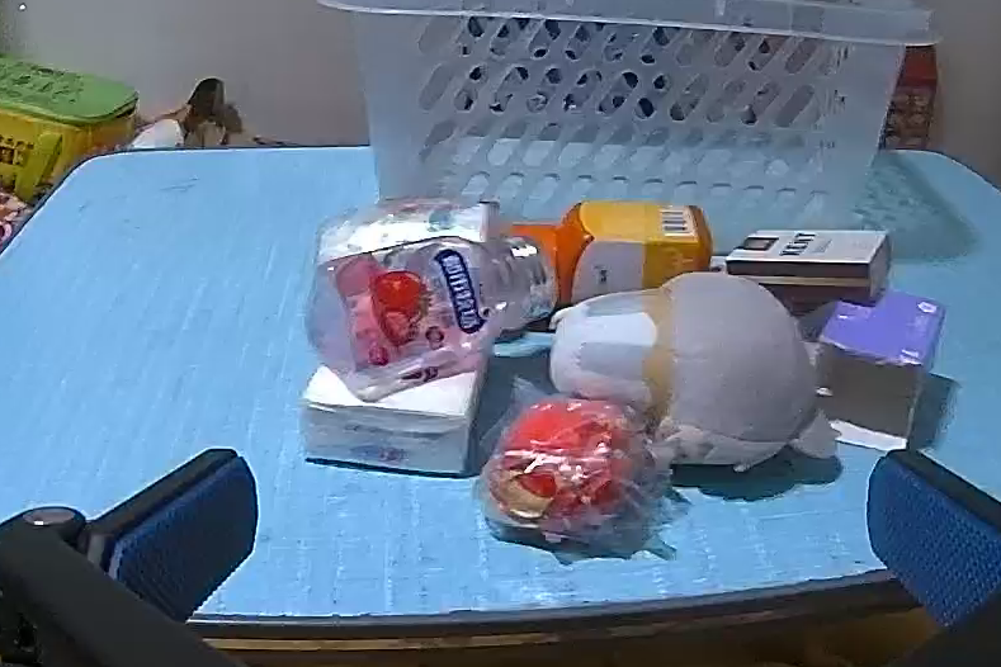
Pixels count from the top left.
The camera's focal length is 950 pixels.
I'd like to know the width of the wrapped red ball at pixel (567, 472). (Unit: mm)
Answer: About 52 millimeters
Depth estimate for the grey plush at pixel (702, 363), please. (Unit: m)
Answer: About 0.280 meters
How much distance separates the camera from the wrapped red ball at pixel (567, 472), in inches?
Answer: About 10.0 inches
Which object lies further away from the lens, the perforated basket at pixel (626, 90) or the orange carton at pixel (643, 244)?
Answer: The perforated basket
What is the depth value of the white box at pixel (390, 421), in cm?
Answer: About 28.3 centimeters
